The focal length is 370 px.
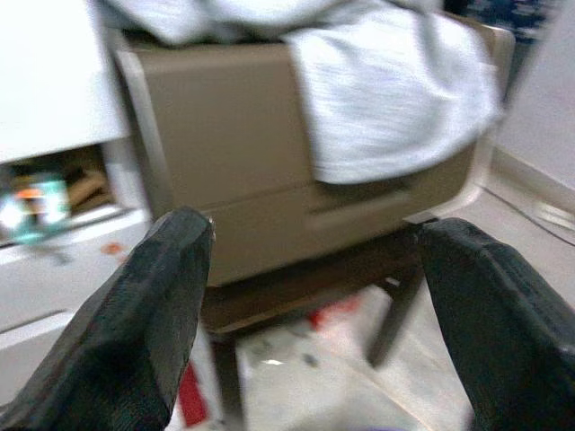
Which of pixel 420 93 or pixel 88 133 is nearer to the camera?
pixel 420 93

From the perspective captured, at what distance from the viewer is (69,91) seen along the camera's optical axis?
1.195 ft

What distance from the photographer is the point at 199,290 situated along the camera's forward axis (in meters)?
0.091

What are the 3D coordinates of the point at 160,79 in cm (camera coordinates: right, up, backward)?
(-8.9, 9.4, -25.7)

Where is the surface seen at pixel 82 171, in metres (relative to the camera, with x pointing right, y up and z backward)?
(-0.259, 0.052, -0.463)

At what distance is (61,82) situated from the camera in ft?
1.168

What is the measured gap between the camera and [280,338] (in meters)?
0.882

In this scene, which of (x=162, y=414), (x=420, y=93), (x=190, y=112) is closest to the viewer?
(x=162, y=414)

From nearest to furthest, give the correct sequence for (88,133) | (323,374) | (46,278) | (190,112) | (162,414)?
(162,414) → (190,112) → (88,133) → (46,278) → (323,374)

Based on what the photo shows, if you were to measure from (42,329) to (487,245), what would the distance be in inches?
25.20

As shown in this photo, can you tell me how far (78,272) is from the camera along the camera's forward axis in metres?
0.522

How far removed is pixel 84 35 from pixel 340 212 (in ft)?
0.982

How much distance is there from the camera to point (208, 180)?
0.298 metres

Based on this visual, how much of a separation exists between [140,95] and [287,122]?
0.115 metres

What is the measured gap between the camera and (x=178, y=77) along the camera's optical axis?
262mm

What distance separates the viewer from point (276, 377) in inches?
32.30

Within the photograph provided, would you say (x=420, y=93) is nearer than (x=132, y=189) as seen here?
Yes

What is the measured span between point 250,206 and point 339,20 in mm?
174

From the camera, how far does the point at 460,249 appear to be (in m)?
0.081

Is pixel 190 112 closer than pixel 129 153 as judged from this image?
Yes

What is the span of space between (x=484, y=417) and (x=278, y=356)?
833 mm

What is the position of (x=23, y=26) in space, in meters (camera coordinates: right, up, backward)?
(-0.226, 0.160, -0.316)

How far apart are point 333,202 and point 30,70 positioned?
1.014 ft
